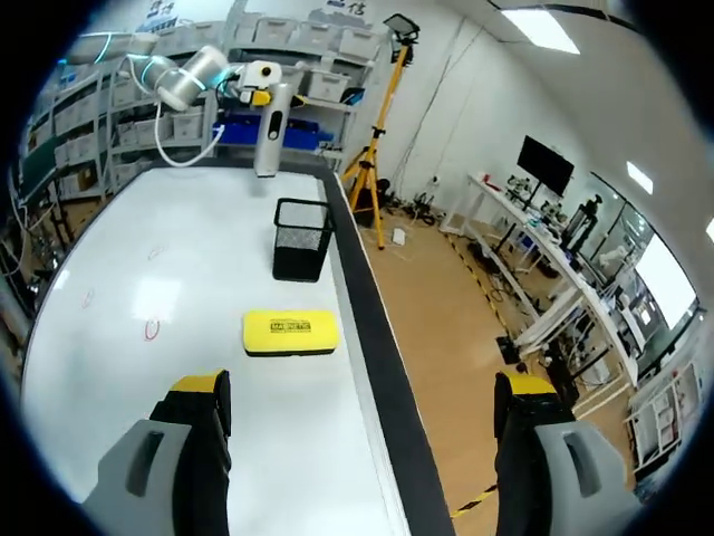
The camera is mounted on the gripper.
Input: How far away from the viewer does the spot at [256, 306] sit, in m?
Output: 0.287 m
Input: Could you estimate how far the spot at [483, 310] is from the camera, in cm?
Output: 175.2 cm
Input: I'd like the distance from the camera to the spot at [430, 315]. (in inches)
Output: 60.7 in
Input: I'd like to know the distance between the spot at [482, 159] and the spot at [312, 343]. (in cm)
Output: 328.8 cm
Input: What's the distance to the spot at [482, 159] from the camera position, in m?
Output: 2.591 m
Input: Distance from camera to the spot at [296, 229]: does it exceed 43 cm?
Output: no
